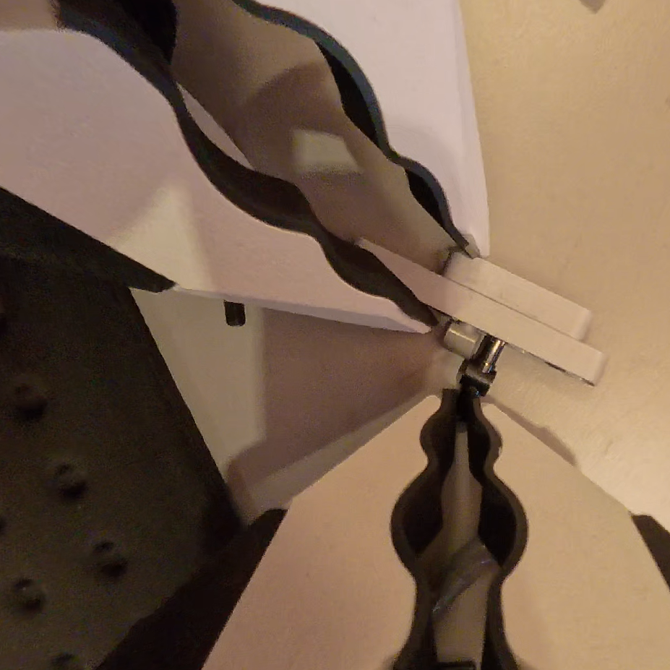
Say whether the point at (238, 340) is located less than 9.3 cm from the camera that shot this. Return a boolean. False
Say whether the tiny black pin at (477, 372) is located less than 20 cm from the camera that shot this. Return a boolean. True
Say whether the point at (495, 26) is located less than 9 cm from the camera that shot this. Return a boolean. False
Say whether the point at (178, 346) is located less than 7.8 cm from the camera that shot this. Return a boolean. False
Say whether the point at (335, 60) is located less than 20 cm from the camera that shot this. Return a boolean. True
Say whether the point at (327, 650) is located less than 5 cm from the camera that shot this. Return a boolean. False
